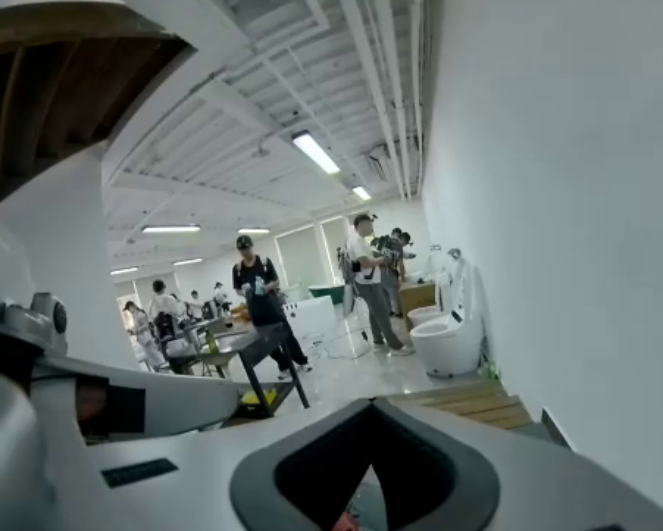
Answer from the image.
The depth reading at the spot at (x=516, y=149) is 0.65 m.
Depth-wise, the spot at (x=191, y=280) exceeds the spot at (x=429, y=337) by 3.19 m.
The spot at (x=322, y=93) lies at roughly 1.93 m from the camera.
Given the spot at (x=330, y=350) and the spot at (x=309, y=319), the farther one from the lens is the spot at (x=309, y=319).
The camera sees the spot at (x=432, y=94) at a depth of 1.66 m.
